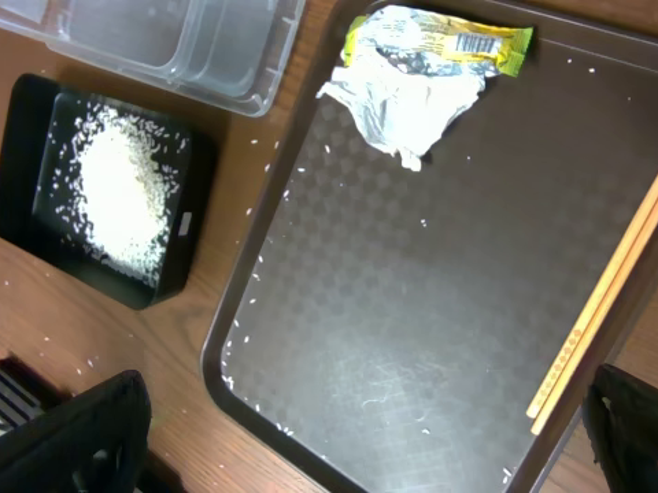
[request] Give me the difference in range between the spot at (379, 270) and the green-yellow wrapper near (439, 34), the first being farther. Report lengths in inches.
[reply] 2.3 in.
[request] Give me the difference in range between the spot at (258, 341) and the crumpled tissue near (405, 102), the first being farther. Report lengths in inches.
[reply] 3.6 in.
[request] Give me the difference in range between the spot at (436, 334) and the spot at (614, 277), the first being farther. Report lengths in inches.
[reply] 2.2 in.
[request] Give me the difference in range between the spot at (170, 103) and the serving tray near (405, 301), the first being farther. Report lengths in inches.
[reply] 4.2 in.
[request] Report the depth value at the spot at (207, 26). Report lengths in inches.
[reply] 16.4 in.
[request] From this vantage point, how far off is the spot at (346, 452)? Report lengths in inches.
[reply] 15.1 in.
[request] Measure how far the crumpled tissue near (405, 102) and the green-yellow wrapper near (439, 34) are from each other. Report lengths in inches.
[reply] 2.0 in.
